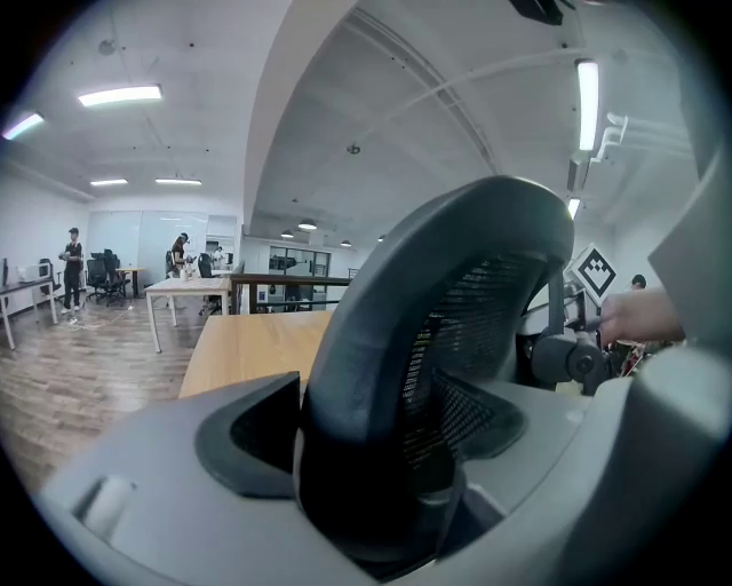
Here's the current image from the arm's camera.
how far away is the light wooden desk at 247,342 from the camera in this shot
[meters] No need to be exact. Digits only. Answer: 0.7
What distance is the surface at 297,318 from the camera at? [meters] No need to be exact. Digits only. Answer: 1.2
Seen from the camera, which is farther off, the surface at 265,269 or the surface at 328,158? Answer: surface at 265,269
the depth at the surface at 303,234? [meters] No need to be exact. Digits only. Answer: 6.1
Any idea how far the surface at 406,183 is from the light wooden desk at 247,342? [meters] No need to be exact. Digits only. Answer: 4.7
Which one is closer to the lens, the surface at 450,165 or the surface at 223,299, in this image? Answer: surface at 223,299
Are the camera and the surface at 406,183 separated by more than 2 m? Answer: Yes
